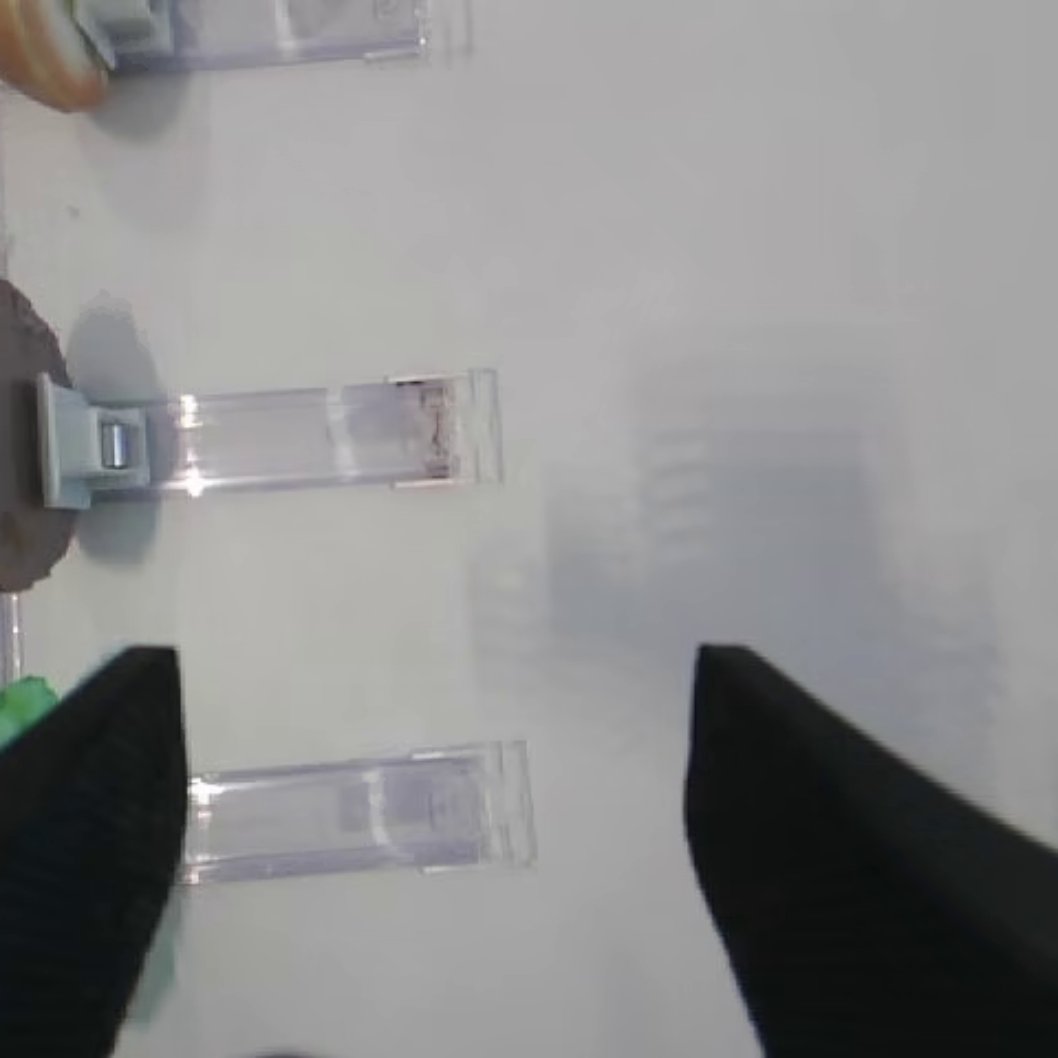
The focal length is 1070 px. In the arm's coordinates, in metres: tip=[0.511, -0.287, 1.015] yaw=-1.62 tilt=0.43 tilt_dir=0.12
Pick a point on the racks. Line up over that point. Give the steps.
Racks: pixel (333, 433)
Where the gripper would land: (485, 603)
Offset right in the picture ≈ -0.052 m
Offset up in the picture ≈ 0.057 m
Picture right, in the arm's axes = (cos(yaw), sin(yaw)) = (cos(-1.62), sin(-1.62)) = (-0.049, -0.999)
Picture up, in the arm's axes = (-sin(yaw), cos(yaw)) = (0.999, -0.049)
Move = offset right × picture right + offset up × picture up = -0.052 × (-0.049, -0.999) + 0.057 × (0.999, -0.049) = (0.059, 0.049) m
New position = tip + move = (0.511, -0.287) + (0.059, 0.049) = (0.570, -0.238) m
Distance to move = √(0.059² + 0.049²) = 0.077 m
Lined up already (within 0.02 m)? 0.077 ≥ 0.02, so no
